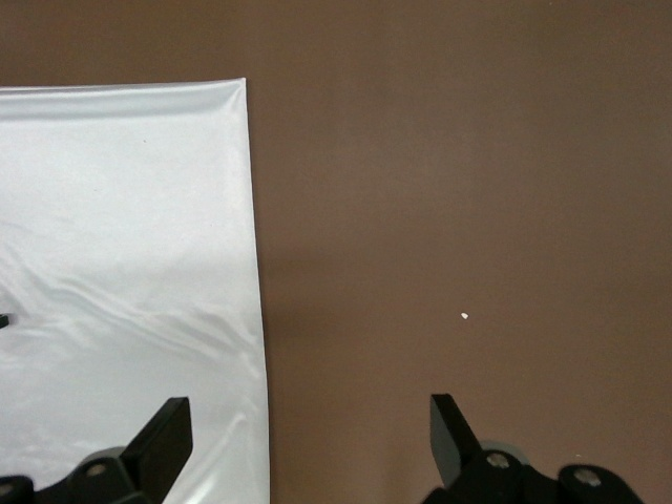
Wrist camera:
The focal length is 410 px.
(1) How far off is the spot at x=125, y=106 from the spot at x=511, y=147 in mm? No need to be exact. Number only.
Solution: 553
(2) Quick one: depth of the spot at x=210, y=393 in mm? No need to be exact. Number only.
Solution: 614
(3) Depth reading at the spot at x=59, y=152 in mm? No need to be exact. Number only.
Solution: 573
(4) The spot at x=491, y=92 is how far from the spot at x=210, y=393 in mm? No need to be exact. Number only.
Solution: 606
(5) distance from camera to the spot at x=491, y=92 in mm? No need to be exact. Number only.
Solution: 576
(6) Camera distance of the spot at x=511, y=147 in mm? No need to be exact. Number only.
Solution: 585
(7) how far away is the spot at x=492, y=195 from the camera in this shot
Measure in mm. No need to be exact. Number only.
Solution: 592
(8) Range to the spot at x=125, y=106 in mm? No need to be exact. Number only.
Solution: 567
